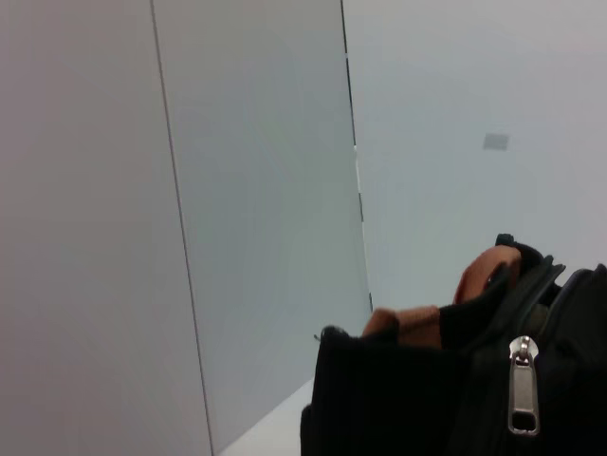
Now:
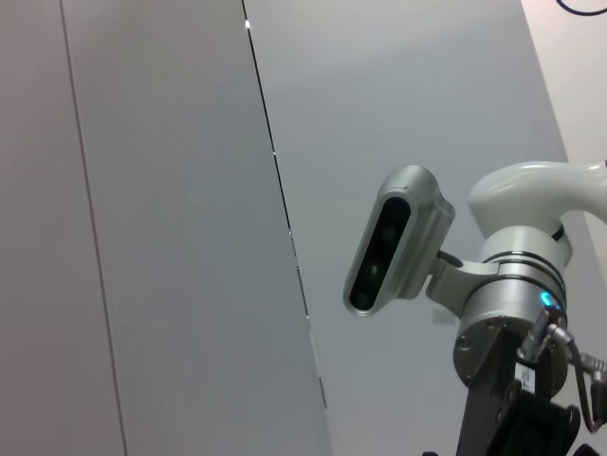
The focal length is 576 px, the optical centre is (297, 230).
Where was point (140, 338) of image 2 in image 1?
[197, 120]
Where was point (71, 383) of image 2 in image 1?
[133, 149]
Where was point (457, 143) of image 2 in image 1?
out of view
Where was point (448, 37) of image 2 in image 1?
out of view
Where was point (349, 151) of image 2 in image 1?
out of view
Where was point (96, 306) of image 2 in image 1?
[155, 79]
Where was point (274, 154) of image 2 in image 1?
out of view
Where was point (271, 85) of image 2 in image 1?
out of view
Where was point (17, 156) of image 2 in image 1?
out of view
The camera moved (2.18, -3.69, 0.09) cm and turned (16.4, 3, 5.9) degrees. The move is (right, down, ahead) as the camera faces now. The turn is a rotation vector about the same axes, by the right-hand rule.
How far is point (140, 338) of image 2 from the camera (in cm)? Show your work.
Same point in image 1: (197, 120)
Lens distortion: small
With the camera's turn undone = (197, 120) rotated by (-16.4, -3, -5.9) degrees = (164, 298)
Shift in y = 298 - 338 = -40 px
Pixels from centre = 298 - 230 = 68 px
Depth = (focal length × move down - pixels from centre × move ahead) / shift = (576 × (-3.69) - 68 × 0.09) / (-40) = (-2125.44 - 6.12) / (-40) = -2131.56 / (-40) = 53.3 cm
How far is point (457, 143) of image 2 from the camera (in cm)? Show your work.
Same point in image 1: out of view, so can't triangulate
Depth ≈ 81.9 cm
